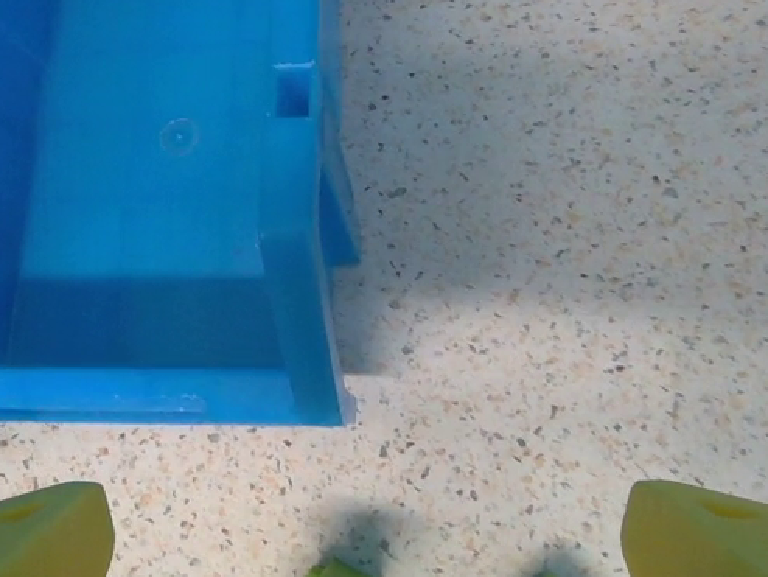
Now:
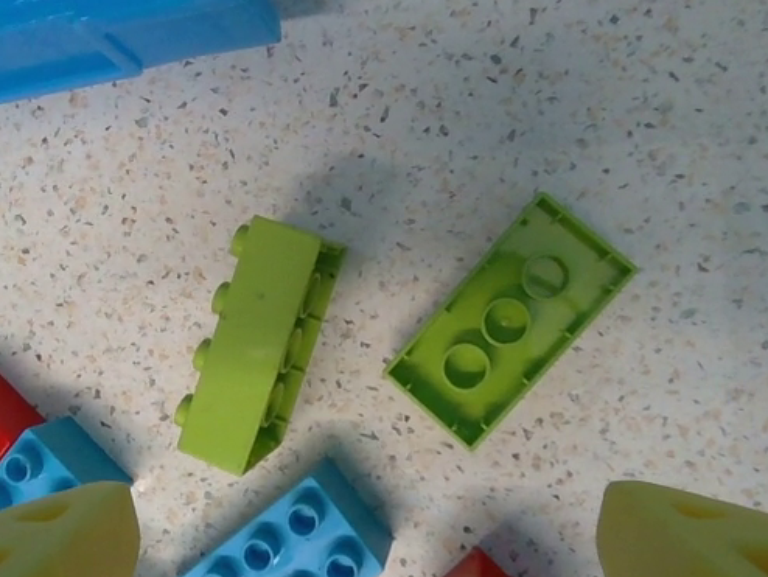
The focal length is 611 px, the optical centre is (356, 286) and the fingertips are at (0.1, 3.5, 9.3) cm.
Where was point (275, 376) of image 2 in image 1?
out of view
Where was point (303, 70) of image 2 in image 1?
[361, 421]
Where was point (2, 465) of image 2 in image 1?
out of view
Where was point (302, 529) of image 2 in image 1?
out of view
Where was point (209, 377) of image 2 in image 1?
out of view
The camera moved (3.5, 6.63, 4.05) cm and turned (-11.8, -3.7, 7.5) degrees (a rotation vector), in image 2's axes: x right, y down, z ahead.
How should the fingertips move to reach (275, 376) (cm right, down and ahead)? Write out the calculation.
Match in image 1: out of view, so can't triangulate
Estimated depth ≈ 15.5 cm
Right of the camera = (x − centre x) × depth / focal length = (275 − 356) × 15.5 / 611 = -2.1 cm
Down from the camera = (y − centre y) × depth / focal length = (376 − 286) × 15.5 / 611 = 2.3 cm
Offset = (right, down, depth) − fingertips = (-2.1, 2.3, 15.5) − (0.1, 3.5, 9.3) = (-2.2, -1.2, 6.2) cm
Is that point where the fingertips would close? no
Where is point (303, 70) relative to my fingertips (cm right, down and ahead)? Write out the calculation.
Match in image 1: (361, 421)
Lens distortion: small
Without the rotation = (361, 421) rotated by (11.8, 3.7, -7.5) degrees = (409, 289)
Shift in y = 289 − 70 = 219 px
Pixels from centre = 289 − 286 = 3 px
Depth = (focal length × move down − pixels from centre × move ahead) / shift = (611 × 6.63 − 3 × 4.05) / 219 = (4050.93 − 12.15) / 219 = 4038.78 / 219 = 18.4 cm
Right of the camera = (x − centre x) × depth / focal length = (303 − 356) × 18.4 / 611 = -1.6 cm
Down from the camera = (y − centre y) × depth / focal length = (70 − 286) × 18.4 / 611 = -6.5 cm
Offset = (right, down, depth) − fingertips = (-1.6, -6.5, 18.4) − (0.1, 3.5, 9.3) = (-1.7, -10.0, 9.1) cm
Is that point where the fingertips would close? no
